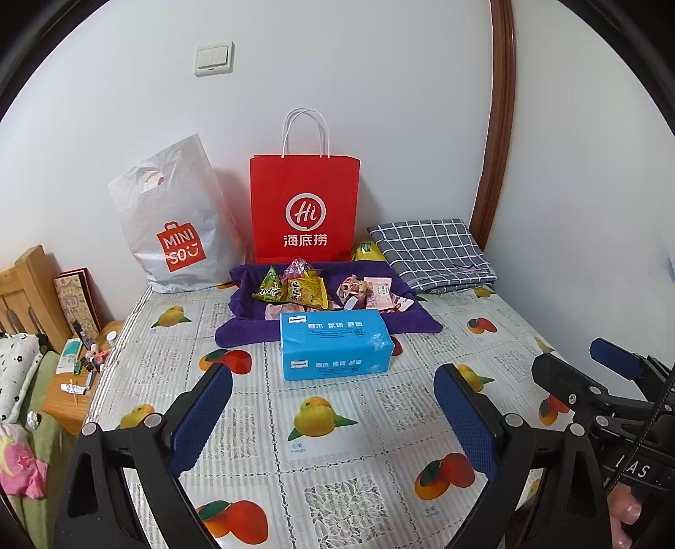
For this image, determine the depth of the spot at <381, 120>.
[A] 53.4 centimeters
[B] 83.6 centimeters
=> A
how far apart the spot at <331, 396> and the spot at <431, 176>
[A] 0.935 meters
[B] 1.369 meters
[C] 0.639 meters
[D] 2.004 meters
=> C
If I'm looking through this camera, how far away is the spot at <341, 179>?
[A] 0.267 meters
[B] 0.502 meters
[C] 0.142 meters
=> B
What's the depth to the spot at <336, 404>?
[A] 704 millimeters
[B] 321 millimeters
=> B
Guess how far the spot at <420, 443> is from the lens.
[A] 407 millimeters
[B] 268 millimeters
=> B
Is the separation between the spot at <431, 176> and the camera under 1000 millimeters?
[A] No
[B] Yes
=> B
